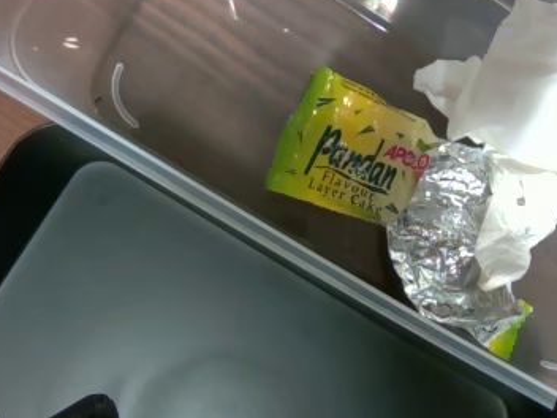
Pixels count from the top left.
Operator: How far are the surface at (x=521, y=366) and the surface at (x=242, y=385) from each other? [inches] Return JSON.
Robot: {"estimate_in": 5.6}
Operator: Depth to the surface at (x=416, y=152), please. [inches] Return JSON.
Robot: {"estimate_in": 9.0}
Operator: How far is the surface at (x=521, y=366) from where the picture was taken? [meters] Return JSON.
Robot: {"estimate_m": 0.248}
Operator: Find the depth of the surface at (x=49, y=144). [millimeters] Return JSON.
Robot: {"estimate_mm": 230}
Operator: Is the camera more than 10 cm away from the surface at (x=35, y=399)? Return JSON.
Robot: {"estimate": true}
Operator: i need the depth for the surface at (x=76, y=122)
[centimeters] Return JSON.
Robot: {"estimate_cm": 15.7}
